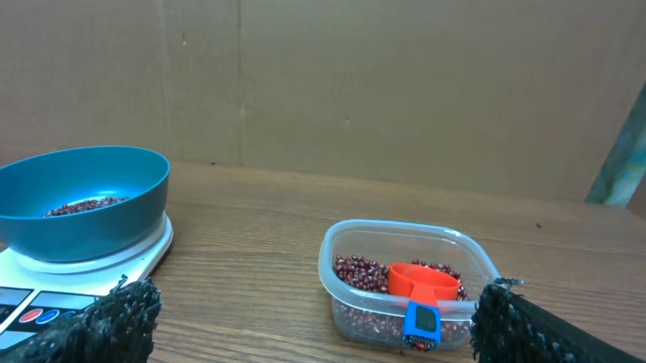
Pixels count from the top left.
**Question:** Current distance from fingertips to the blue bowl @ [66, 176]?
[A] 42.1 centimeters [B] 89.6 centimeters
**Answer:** [A] 42.1 centimeters

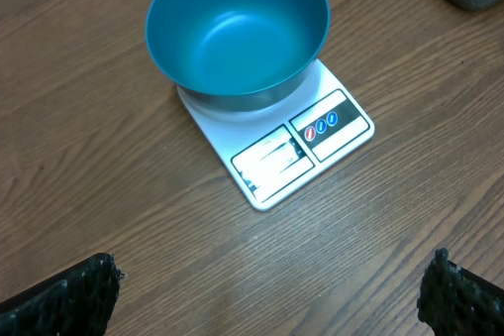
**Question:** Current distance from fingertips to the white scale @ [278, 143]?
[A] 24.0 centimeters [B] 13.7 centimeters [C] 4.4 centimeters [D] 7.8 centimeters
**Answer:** [A] 24.0 centimeters

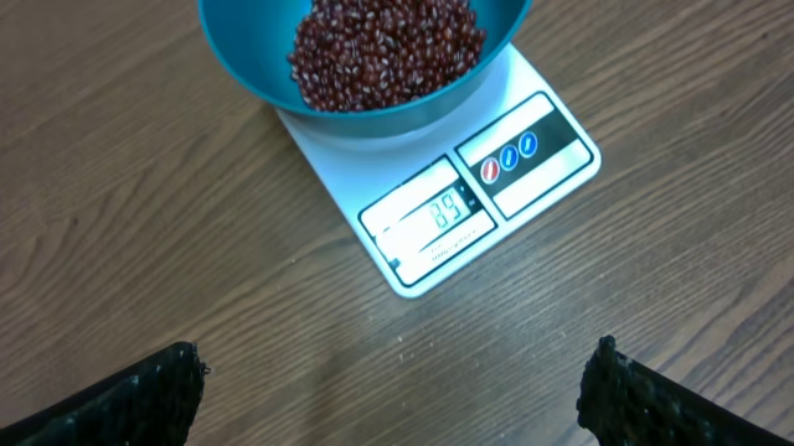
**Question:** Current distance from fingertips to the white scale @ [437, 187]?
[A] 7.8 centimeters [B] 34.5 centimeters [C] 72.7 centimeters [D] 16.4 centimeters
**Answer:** [D] 16.4 centimeters

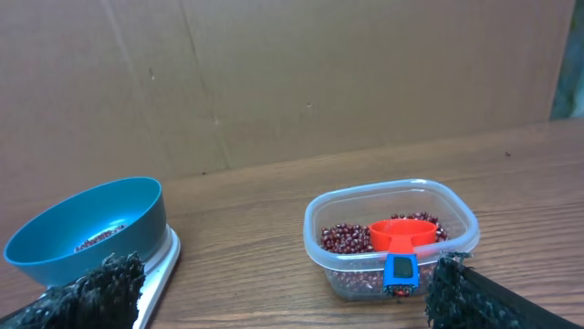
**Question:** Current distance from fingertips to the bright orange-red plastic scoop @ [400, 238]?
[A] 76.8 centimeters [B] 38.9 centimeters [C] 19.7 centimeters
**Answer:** [C] 19.7 centimeters

